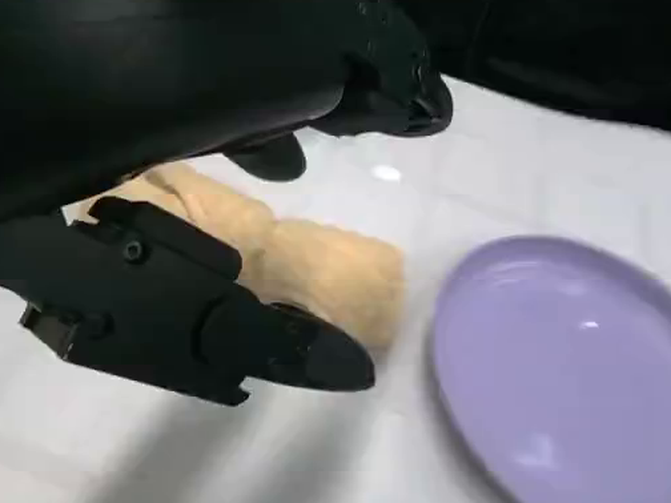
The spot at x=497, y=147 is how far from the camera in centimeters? 46.4
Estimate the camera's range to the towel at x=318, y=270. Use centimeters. 28.0
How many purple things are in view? There is one purple thing in view.
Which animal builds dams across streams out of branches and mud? A beaver
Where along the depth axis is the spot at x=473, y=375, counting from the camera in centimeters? 30.0
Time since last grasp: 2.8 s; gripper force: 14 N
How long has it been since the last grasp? 2.8 seconds
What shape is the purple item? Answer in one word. Round
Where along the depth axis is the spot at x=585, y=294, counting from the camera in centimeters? 35.0
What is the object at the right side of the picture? A shallow plate or dish
